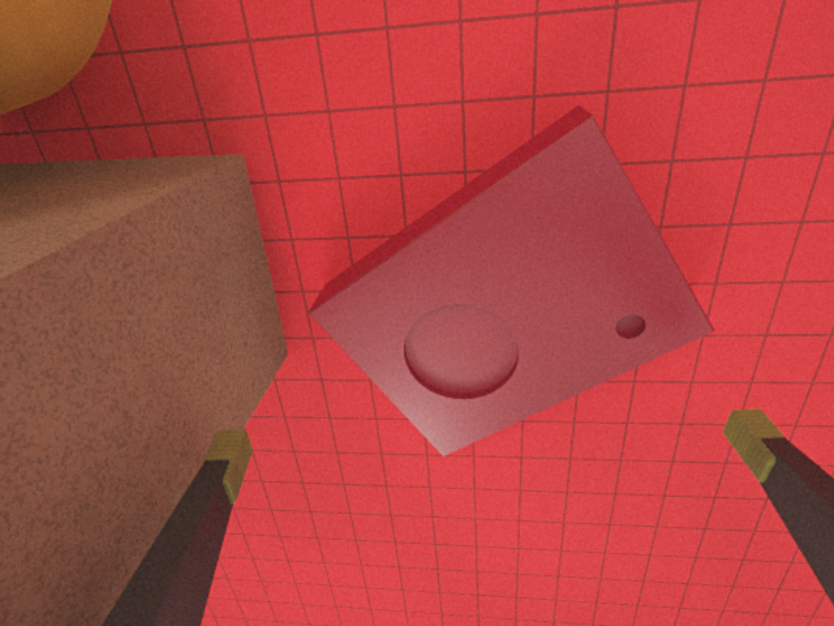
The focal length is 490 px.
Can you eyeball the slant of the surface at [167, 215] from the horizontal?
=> 90 deg
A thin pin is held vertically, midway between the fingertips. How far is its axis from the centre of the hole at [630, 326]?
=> 3.9 cm
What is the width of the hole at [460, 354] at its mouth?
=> 3.3 cm
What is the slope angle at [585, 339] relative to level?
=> 0 deg
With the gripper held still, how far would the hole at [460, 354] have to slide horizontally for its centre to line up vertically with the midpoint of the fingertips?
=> 0.8 cm
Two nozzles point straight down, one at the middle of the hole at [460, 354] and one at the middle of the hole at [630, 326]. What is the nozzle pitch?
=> 4.6 cm
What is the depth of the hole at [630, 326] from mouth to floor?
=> 0.3 cm
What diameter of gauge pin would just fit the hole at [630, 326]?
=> 0.8 cm
